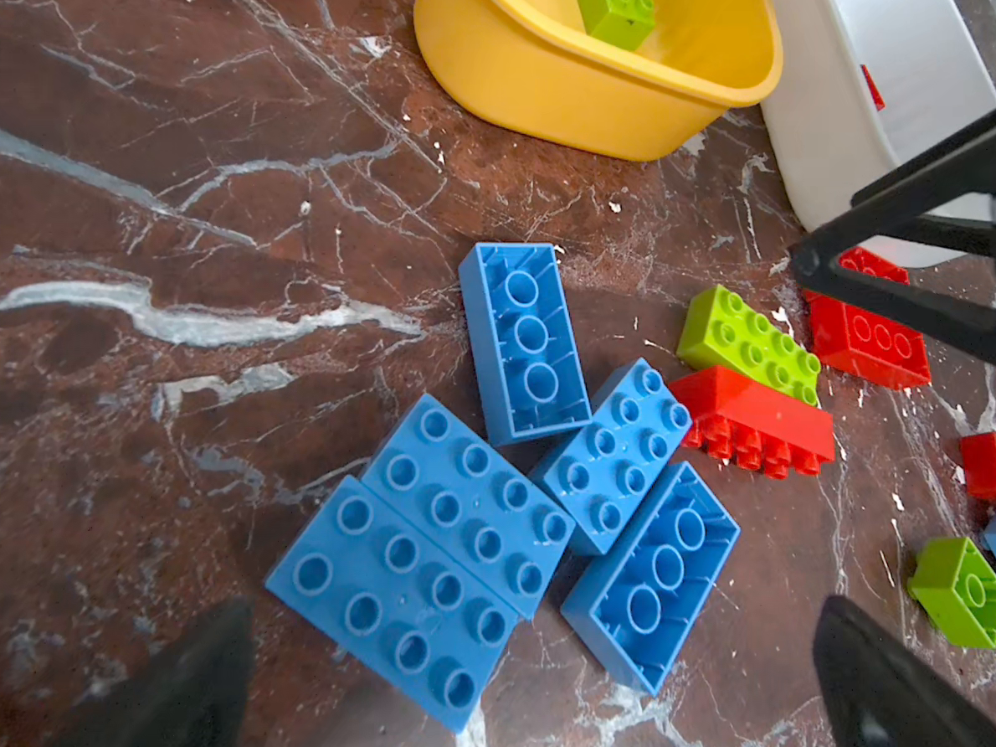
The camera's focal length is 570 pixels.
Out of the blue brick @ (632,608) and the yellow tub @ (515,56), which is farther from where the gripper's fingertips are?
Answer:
the yellow tub
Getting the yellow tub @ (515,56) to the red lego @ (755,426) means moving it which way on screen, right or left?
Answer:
right
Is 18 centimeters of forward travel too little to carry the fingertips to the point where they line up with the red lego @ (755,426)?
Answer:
no
